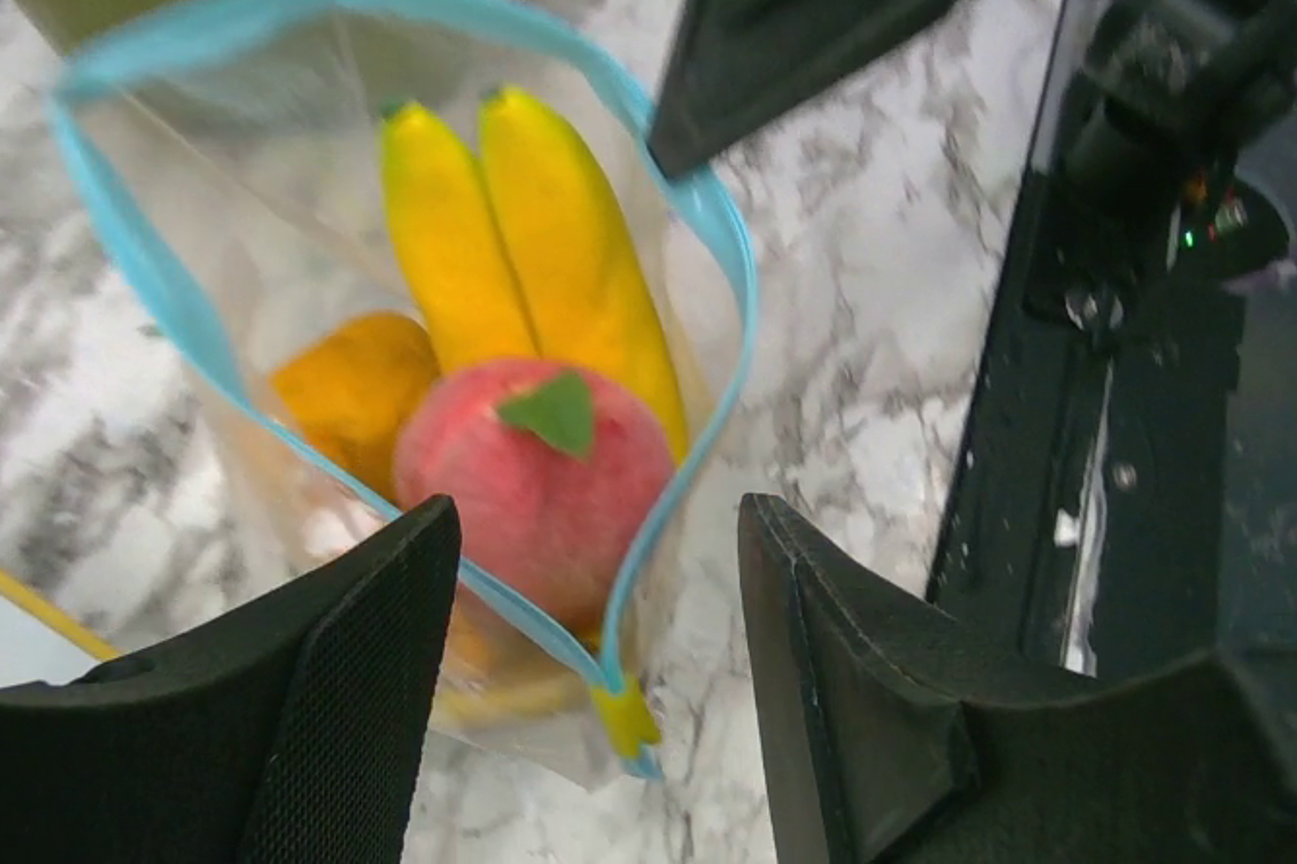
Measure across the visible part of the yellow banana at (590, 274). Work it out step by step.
Actual span ≈ 3.4 cm
Endpoints: (524, 297), (638, 259)
Span in the image = sqrt((638 - 524)^2 + (297 - 259)^2) = 120 px
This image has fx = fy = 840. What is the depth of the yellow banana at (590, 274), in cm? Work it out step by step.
Distance = focal length * actual span / span in the image = 840 * 3.4 / 120 = 23.8 cm
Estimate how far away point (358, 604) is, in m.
0.097
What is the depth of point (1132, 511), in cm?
40.3
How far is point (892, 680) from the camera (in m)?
0.071
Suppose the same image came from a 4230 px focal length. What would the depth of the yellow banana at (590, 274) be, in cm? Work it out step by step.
Distance = focal length * actual span / span in the image = 4230 * 3.4 / 120 = 119.8 cm
